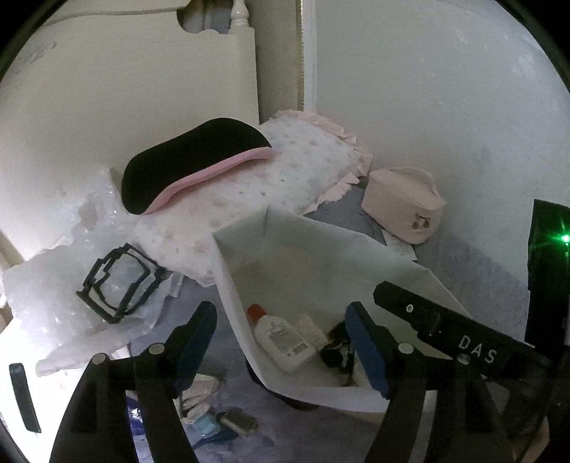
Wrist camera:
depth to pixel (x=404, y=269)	0.26 m
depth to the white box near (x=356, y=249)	0.29 m
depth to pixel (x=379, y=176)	0.46 m
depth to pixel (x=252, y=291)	0.38 m
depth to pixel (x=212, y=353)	0.30 m
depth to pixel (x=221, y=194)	0.43 m
